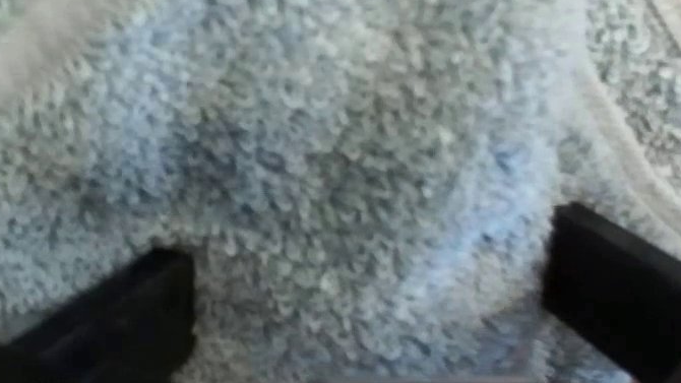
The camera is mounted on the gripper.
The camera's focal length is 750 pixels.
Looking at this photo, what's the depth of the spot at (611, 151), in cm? About 15.1 centimetres.
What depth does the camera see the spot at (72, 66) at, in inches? About 4.6 inches.
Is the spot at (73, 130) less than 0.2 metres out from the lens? Yes.
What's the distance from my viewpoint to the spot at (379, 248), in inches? About 5.4 inches.
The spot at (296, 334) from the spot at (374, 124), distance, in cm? About 4.2 centimetres.
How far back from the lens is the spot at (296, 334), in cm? About 14.1 centimetres.
